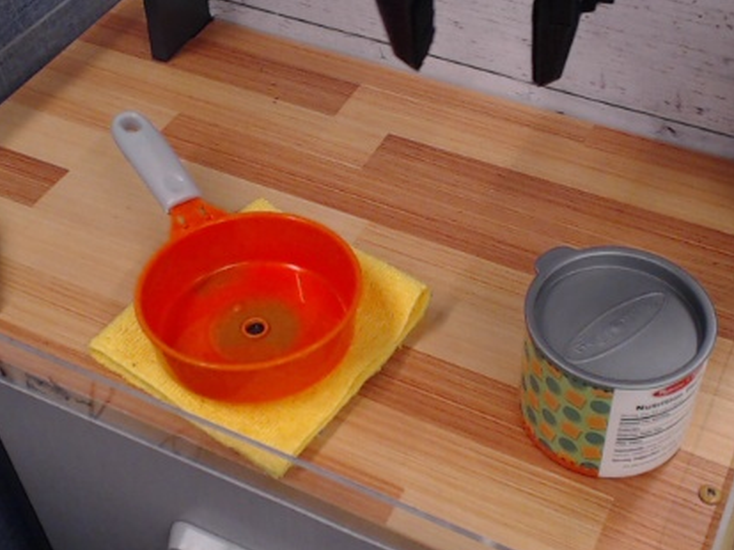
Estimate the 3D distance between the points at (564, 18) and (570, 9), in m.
0.005
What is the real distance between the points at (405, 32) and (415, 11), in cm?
0.9
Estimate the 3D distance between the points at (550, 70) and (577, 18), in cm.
2.9
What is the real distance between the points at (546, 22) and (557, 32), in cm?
0.6
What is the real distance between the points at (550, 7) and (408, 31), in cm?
5.9
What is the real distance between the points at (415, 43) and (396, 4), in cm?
2.3
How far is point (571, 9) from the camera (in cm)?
39.1
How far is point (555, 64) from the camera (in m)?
0.415
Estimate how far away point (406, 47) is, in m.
0.430
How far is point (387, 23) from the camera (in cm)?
42.2
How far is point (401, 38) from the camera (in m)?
0.427
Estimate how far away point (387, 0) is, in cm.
41.2
